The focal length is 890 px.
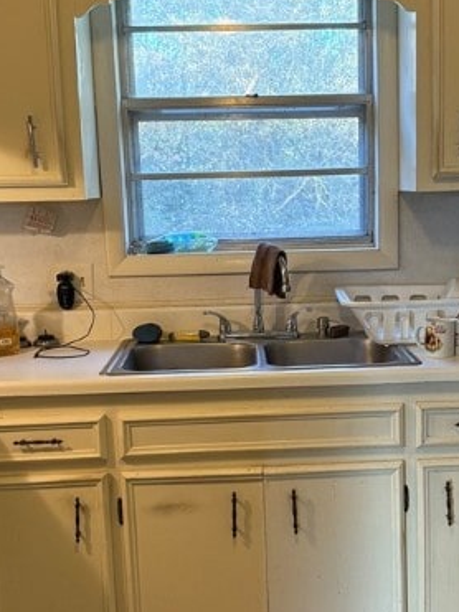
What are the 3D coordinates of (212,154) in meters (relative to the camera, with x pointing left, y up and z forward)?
(0.05, 0.49, 2.94)

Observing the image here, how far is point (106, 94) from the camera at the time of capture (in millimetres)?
2810

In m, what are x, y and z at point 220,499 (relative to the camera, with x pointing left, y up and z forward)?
(0.02, -0.51, 2.36)

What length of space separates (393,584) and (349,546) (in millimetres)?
165

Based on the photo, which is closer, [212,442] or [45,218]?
[212,442]

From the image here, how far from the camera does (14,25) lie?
2543mm

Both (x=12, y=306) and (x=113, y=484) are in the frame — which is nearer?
(x=113, y=484)

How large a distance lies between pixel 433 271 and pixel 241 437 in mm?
943

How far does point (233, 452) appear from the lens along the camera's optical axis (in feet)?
7.68

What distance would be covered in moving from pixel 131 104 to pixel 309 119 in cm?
57

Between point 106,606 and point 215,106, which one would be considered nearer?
point 106,606

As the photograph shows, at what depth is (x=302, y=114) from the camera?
115 inches

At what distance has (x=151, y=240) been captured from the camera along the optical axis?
9.75 feet

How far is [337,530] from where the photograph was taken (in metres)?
2.37

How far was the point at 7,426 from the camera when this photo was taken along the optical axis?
2325 mm

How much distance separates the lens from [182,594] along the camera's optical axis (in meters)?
2.39

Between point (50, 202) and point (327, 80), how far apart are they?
0.97 metres

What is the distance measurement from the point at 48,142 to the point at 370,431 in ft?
3.98

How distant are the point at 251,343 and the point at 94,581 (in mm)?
834

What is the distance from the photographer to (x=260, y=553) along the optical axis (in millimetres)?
2374

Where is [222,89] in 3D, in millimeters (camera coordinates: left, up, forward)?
(21, 693, 2908)
